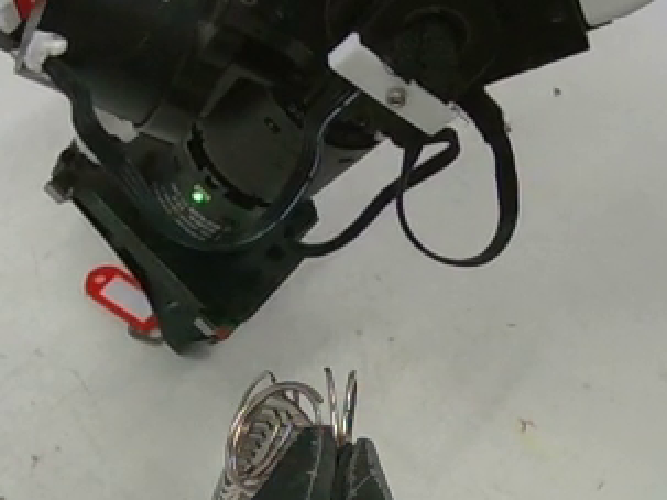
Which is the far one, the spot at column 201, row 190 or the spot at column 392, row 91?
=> the spot at column 201, row 190
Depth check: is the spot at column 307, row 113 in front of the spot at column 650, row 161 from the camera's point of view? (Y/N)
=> Y
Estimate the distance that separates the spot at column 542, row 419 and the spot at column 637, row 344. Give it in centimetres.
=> 8.2 cm
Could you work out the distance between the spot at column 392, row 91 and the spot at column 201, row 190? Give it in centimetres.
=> 9.9 cm
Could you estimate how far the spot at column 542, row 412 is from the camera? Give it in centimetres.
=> 45.8 cm
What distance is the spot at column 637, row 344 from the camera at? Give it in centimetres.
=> 49.4 cm
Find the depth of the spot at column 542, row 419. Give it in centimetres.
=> 45.7 cm
